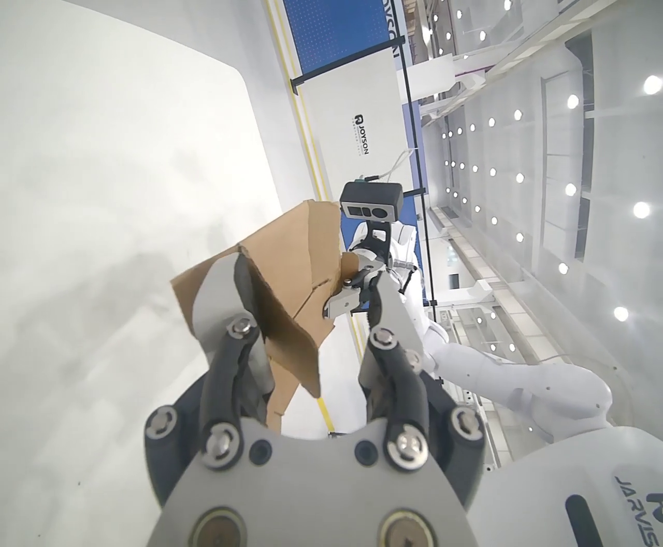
As seen in the photo, which lies farther from the camera: pixel (184, 411) or pixel (390, 71)?
[a] pixel (184, 411)
[b] pixel (390, 71)
=> [b]
How far does pixel (553, 66) lie from the point of view of this shot?
[a] 4.59 m
[b] 6.44 m
[c] 3.28 m
=> [c]
Is pixel (304, 299) nearer the camera than pixel (124, 113) is?
[a] No
[b] Yes
=> [b]
Would you say pixel (491, 23) is behind pixel (410, 170), depth-wise, from the camera's view?
[a] Yes
[b] No
=> [a]
